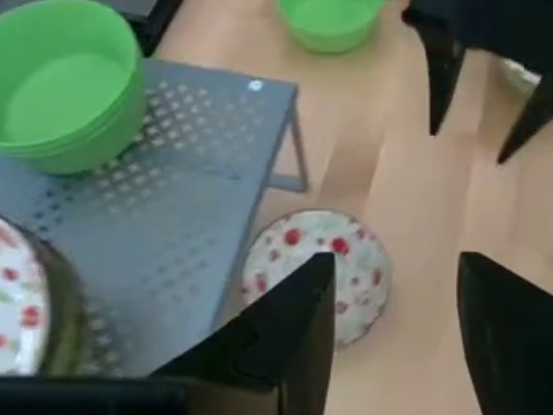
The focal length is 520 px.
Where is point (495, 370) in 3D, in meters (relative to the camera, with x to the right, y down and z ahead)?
(0.032, 0.024, 0.074)

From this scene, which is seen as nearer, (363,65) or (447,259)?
(447,259)

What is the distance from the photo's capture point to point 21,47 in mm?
389

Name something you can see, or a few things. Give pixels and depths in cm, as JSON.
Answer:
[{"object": "single patterned bowl", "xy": [360, 278], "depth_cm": 46.2}]

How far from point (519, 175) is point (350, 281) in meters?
0.210

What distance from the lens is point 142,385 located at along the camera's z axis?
1.43 inches

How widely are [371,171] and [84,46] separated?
0.939 ft

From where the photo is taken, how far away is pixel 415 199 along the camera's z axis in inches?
20.10

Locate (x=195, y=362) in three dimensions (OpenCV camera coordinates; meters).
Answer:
(-0.009, 0.018, 0.064)

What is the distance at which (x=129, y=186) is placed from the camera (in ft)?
1.216

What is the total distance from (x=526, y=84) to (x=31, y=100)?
1.470ft

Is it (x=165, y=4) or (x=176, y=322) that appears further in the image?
(x=165, y=4)

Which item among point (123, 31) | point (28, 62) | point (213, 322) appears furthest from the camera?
point (28, 62)

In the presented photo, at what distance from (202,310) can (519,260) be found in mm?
308

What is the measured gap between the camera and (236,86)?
0.400 m

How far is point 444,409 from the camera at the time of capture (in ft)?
1.386

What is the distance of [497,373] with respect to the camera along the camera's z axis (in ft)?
0.241

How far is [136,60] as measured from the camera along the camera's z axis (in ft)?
1.141
